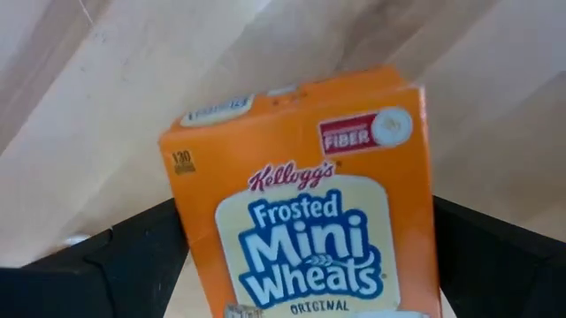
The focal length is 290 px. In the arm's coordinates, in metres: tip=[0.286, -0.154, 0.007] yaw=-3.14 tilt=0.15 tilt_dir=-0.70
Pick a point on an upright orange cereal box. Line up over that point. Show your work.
Upright orange cereal box: pixel (301, 203)
Where the gripper would land: (308, 204)
Offset right in the picture ≈ -0.002 m
Offset up in the picture ≈ 0.012 m
Picture right, in the arm's axes = (cos(yaw), sin(yaw)) = (cos(-3.14), sin(-3.14)) = (-1.000, -0.002)
Picture up, in the arm's axes = (-sin(yaw), cos(yaw)) = (0.002, -1.000)
Move = offset right × picture right + offset up × picture up = -0.002 × (-1.000, -0.002) + 0.012 × (0.002, -1.000) = (0.002, -0.012) m
Goal = tip + move = (0.286, -0.154) + (0.002, -0.012) = (0.288, -0.166) m
Distance to move = √(0.002² + (-0.012)²) = 0.012 m
Lined up before the move (within 0.02 m)? 0.012 < 0.02, so yes
